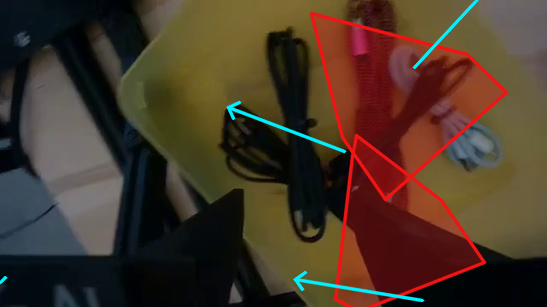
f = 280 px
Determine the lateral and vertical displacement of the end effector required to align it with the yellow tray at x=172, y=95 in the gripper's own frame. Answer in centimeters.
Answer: 9.7 cm left, then 2.5 cm up.
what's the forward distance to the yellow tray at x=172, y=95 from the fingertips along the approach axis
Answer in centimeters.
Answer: 13.9 cm.
